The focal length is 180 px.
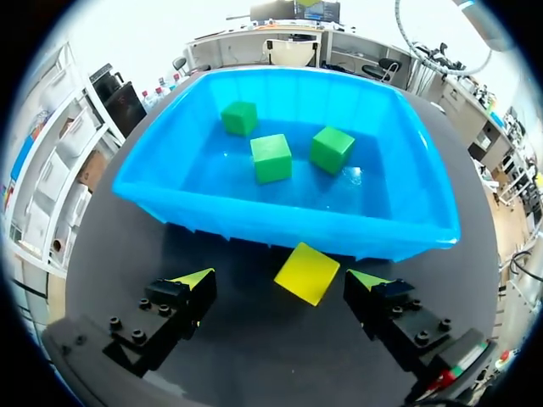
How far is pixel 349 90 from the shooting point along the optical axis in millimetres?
149

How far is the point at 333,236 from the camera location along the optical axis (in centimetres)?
7.3

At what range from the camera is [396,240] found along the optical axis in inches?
2.55

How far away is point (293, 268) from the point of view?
10.1cm

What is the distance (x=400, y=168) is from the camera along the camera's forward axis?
0.428 ft

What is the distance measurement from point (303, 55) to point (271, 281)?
5.577 feet

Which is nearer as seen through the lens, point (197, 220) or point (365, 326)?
point (365, 326)

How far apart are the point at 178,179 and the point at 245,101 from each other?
4.70 inches

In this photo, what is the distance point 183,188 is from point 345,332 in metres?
0.193

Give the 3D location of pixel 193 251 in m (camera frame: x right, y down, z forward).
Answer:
(-0.075, 0.038, 0.138)

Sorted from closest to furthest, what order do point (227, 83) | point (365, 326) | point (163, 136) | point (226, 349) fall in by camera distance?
point (365, 326) → point (226, 349) → point (163, 136) → point (227, 83)

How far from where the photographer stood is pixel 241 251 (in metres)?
0.138

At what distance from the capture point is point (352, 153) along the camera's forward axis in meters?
0.177

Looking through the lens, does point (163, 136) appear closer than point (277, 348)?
No

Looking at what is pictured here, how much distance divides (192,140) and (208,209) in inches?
5.19

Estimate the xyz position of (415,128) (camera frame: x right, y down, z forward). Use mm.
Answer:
(109, -64, 103)

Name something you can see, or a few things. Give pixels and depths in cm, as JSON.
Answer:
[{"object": "yellow cube", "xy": [307, 271], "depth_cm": 10.0}]

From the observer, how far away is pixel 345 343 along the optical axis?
0.100 meters
